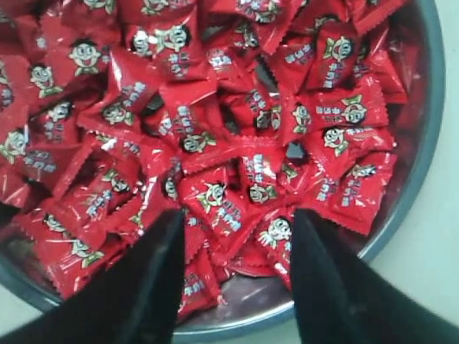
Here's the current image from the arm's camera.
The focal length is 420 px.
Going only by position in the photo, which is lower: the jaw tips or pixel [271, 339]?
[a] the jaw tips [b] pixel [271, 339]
b
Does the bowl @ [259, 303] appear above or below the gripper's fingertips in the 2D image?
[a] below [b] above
a
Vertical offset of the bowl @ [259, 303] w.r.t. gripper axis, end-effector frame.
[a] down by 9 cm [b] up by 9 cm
a
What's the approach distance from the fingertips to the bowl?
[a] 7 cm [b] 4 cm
a
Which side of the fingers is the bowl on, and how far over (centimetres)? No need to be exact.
right by 1 cm
